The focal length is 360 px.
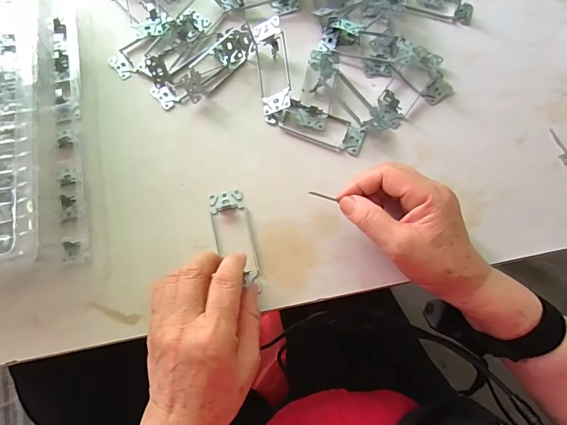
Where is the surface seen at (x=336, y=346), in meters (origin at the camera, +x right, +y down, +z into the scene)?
(0.064, 0.165, 0.442)

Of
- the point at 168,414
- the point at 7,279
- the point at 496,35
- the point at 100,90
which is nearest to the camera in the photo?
the point at 168,414

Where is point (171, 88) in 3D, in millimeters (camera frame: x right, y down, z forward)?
(-127, -140, 393)

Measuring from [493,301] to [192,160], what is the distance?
0.300 meters

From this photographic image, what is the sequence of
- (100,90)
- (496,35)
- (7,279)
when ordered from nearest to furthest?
(7,279), (100,90), (496,35)

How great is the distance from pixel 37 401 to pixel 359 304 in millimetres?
420

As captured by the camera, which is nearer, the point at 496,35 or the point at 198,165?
the point at 198,165

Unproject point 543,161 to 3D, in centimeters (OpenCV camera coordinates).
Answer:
(27.3, -5.3, 39.4)

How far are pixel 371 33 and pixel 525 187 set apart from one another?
0.785 feet

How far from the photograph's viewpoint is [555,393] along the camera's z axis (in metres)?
0.300

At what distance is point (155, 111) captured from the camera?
0.389 meters

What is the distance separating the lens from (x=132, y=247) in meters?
0.342

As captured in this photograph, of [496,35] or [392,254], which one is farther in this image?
[496,35]

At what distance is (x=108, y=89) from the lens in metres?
0.392

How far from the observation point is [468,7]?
45.3 cm

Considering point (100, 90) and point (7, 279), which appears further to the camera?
point (100, 90)

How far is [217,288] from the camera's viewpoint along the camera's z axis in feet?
0.875

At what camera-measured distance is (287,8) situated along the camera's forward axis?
0.445 metres

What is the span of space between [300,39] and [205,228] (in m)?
0.261

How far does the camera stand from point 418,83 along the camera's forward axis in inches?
16.13

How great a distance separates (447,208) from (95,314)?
32.1 cm

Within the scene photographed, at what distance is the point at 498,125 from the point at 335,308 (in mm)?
277

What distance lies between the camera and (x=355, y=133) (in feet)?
1.286
